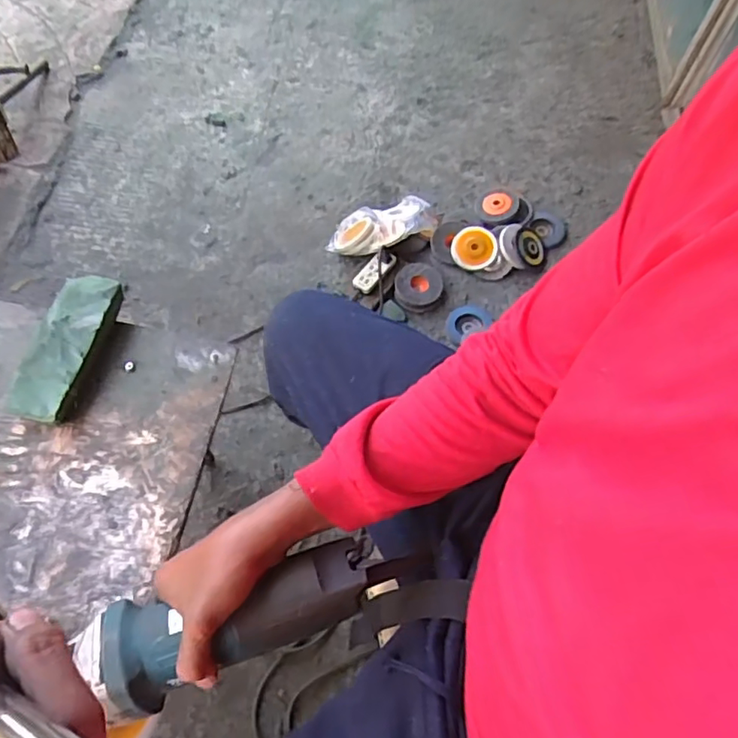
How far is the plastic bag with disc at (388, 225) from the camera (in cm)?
124.0
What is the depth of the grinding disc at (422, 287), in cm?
119.5
